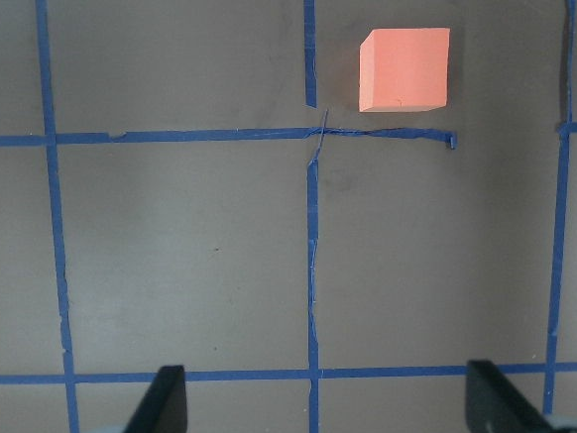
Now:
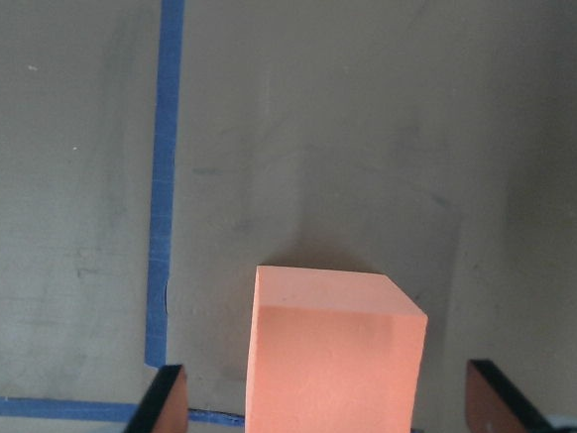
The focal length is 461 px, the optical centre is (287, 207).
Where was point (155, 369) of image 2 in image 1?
[311, 107]
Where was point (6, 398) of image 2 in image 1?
[237, 130]
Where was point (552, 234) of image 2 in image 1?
[515, 14]
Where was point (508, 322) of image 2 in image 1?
[496, 65]
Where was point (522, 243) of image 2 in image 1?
[500, 20]
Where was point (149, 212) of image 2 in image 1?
[303, 22]
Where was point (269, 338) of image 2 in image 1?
[379, 44]
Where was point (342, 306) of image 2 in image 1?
[410, 30]
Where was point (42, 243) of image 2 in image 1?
[251, 44]
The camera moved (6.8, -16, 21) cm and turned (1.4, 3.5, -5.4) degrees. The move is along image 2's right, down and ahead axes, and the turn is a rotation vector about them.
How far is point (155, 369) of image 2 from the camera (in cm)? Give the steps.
Match in image 1: (311, 107)
Lens distortion: small
With the camera's turn undone = (311, 107) rotated by (-1.4, -3.5, 5.4) degrees = (292, 120)
Shift in y = 120 - 369 = -249 px
Pixels from centre = 120 - 207 = -87 px
Depth = (focal length * move down - pixels from centre * move ahead) / shift = (461 * (-16) - (-87) * 21) / (-249) = (-7376 - (-1827)) / (-249) = -5549 / (-249) = 22.3 cm
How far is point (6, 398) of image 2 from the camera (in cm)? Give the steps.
Match in image 1: (237, 130)
Lens distortion: small
With the camera's turn undone = (237, 130) rotated by (-1.4, -3.5, 5.4) degrees = (216, 135)
Shift in y = 135 - 398 = -263 px
Pixels from centre = 135 - 207 = -72 px
Depth = (focal length * move down - pixels from centre * move ahead) / shift = (461 * (-16) - (-72) * 21) / (-263) = (-7376 - (-1512)) / (-263) = -5864 / (-263) = 22.3 cm
